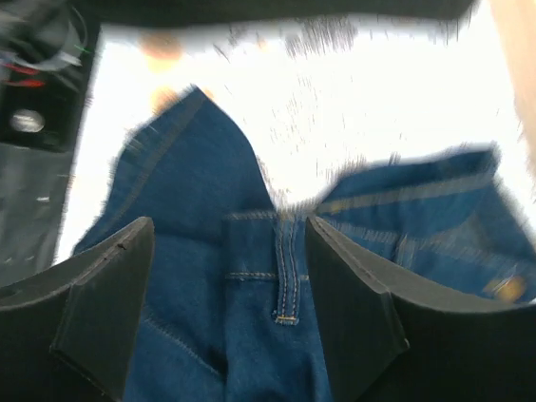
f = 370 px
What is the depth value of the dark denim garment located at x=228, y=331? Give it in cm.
I'd say 22.5 centimeters.
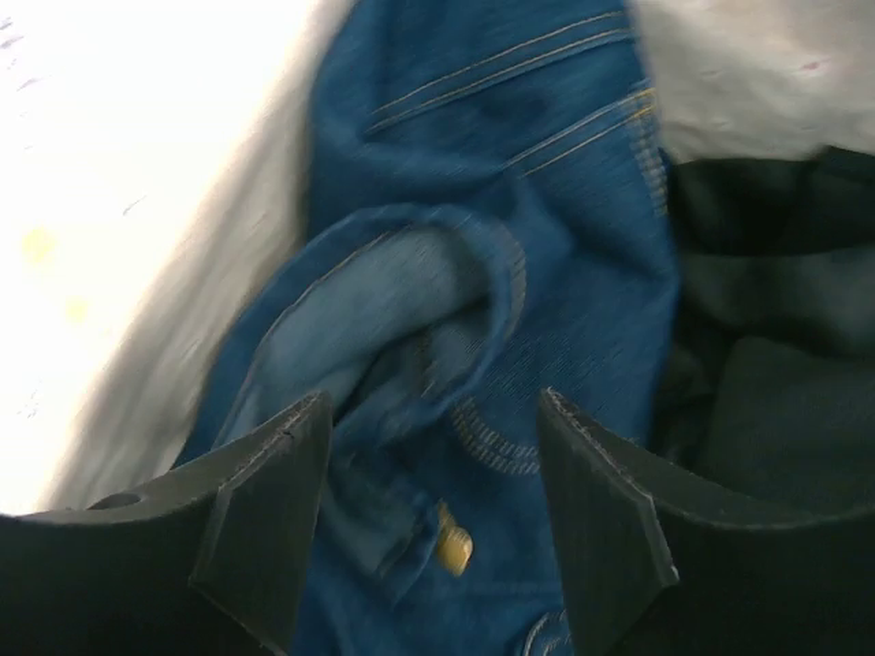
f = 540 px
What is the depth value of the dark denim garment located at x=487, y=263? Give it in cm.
I'd say 14.8 centimeters.
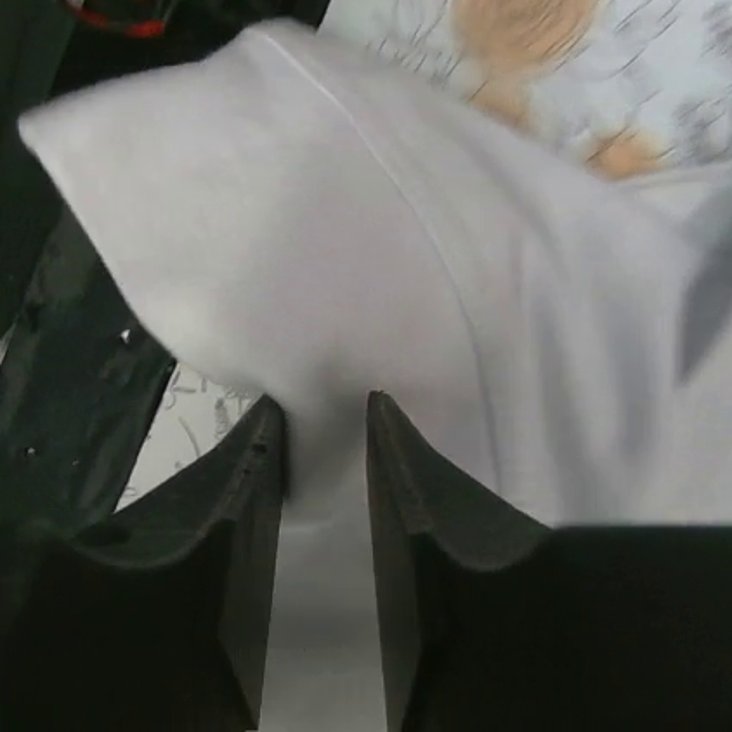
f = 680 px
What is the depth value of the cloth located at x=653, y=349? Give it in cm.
I'd say 17.4 centimeters.
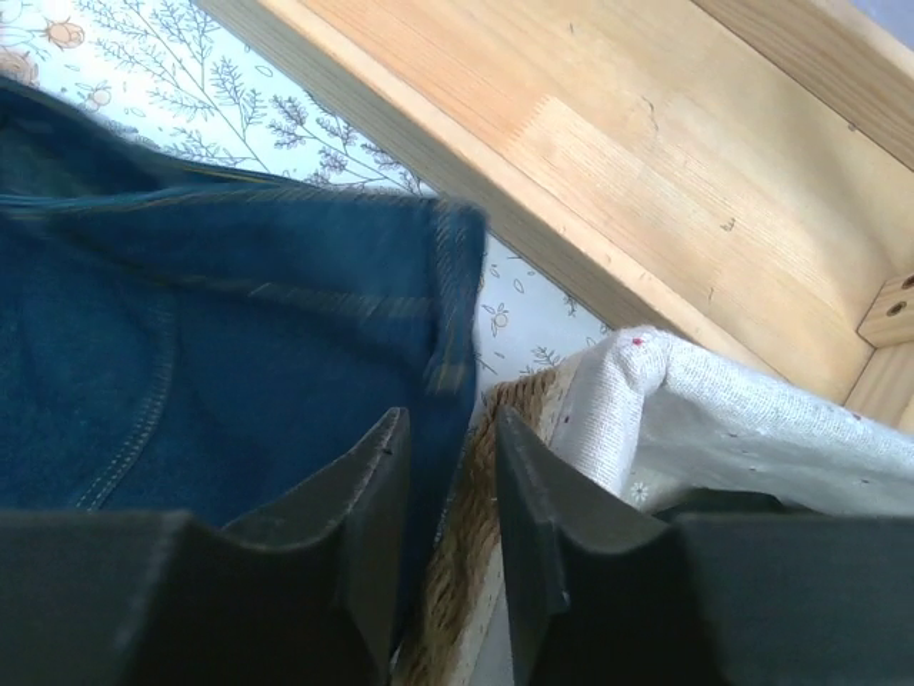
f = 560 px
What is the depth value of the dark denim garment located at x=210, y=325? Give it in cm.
I'd say 29.2 centimeters.
